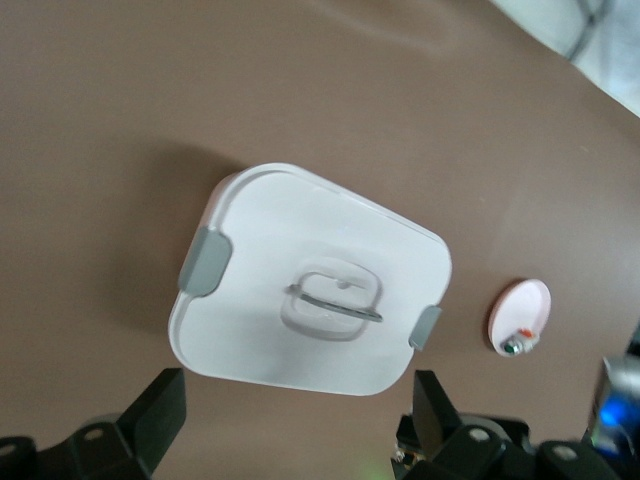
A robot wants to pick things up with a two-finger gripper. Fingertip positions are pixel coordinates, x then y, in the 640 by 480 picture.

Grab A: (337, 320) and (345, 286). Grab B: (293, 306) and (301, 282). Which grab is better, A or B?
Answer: A

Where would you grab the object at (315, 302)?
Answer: [[315, 320], [364, 288]]

